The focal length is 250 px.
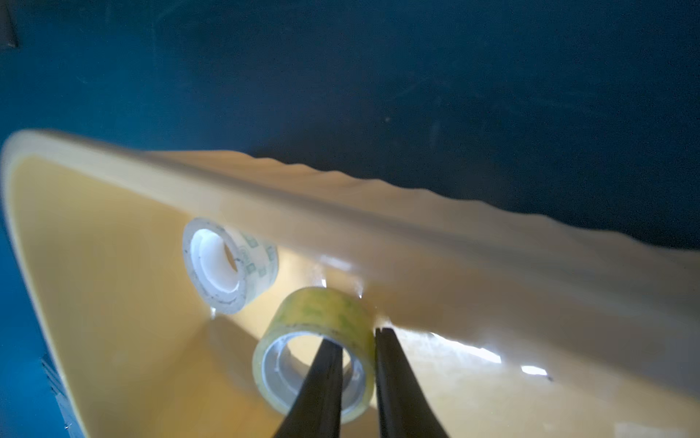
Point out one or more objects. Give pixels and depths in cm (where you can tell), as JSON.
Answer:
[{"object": "paler roll", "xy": [227, 261]}, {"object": "box", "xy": [95, 303], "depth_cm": 10.1}, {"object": "yellowish transparent tape roll", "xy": [322, 315]}]

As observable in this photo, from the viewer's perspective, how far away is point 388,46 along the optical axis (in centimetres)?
7.9

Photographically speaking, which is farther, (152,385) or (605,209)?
(152,385)

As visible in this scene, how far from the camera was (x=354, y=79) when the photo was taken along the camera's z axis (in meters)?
0.09

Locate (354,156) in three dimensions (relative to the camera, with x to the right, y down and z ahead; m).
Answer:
(0.003, -0.020, 0.093)

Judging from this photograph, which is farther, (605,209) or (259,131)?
(259,131)

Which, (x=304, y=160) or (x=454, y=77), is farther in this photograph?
(x=304, y=160)

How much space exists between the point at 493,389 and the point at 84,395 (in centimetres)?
16.3

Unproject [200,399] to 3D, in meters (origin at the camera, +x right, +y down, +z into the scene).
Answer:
(-0.077, 0.091, 0.128)

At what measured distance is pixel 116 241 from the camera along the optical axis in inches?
4.08

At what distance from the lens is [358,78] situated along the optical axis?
85mm

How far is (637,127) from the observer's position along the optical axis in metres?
0.06

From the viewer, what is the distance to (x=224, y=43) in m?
0.10

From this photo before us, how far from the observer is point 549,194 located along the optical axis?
0.232 feet

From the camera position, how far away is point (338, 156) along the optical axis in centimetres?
9.6

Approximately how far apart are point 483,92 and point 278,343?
98mm

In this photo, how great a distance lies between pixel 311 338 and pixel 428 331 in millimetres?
47

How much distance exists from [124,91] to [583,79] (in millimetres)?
208
